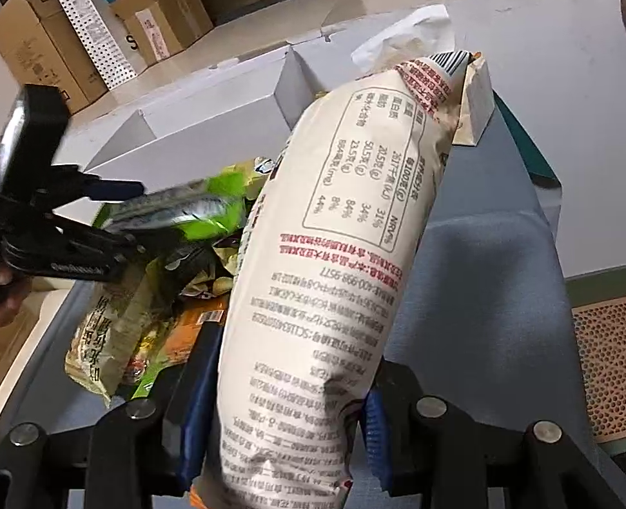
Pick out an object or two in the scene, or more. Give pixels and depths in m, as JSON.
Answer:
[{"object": "green packet", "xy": [186, 214], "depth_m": 0.294}, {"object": "large cream-white snack bag", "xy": [328, 275], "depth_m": 0.082}]

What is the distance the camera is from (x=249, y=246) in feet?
0.32

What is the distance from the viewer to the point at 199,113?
59.7cm

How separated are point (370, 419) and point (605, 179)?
728 millimetres

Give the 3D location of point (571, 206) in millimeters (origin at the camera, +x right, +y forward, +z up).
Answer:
(487, 626, 82)

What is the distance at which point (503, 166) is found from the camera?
0.36m

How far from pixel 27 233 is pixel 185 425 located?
21.4 cm

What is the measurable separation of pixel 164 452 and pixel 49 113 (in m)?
0.20

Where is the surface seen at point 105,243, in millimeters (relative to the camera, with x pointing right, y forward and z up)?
(-142, 247, 6)

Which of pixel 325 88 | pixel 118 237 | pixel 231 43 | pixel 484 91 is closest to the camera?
pixel 118 237

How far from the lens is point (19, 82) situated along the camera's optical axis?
2.731ft

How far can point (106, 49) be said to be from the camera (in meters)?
0.82

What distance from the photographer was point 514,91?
0.50 metres

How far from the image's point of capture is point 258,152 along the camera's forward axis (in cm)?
42.4

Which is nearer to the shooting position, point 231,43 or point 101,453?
point 101,453

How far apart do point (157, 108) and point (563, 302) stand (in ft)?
2.06

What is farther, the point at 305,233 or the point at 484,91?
the point at 484,91

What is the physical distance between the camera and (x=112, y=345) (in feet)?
1.00
